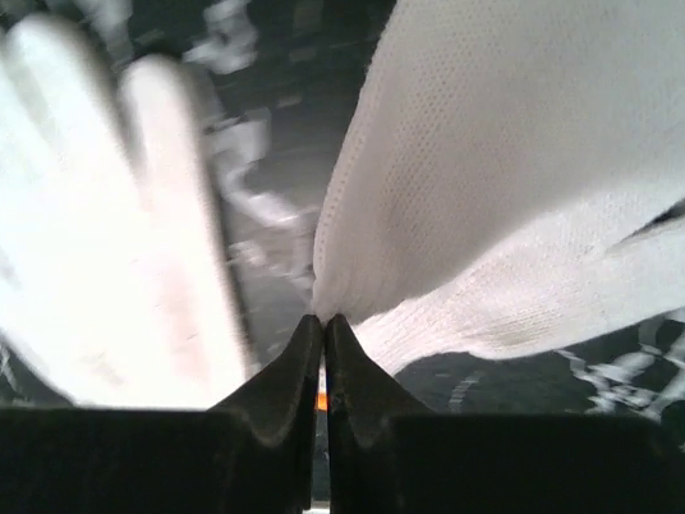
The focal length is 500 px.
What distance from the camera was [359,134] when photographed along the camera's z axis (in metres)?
0.146

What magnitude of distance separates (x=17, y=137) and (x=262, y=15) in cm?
10.9

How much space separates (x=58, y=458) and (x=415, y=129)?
0.136 meters

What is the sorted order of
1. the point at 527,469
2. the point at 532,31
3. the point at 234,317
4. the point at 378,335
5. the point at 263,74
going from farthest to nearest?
the point at 234,317 > the point at 378,335 > the point at 263,74 > the point at 532,31 > the point at 527,469

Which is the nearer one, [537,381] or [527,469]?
[527,469]

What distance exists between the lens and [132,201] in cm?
19.1

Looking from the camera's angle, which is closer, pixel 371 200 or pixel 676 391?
pixel 371 200

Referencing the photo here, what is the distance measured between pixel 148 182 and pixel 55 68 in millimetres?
48

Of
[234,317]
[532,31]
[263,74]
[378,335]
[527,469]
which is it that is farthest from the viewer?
[234,317]

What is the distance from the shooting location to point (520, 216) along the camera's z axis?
16.4 centimetres

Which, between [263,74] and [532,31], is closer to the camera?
[532,31]

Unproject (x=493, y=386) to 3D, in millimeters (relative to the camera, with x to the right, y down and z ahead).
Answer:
(62, 53, 205)

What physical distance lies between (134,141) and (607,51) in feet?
0.505

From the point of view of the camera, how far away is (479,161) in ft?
0.514

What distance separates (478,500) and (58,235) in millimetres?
218

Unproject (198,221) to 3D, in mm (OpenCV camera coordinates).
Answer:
(-55, -13, 189)

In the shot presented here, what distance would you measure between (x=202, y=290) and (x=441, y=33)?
5.28 inches

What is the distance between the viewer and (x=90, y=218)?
19.7 centimetres

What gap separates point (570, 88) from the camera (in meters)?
0.143

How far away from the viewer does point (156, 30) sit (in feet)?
0.517

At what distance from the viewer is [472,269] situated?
17.3cm

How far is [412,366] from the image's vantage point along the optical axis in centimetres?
20.8

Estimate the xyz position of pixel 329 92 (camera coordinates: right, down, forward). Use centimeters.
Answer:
(-0.4, -5.1, 15.7)
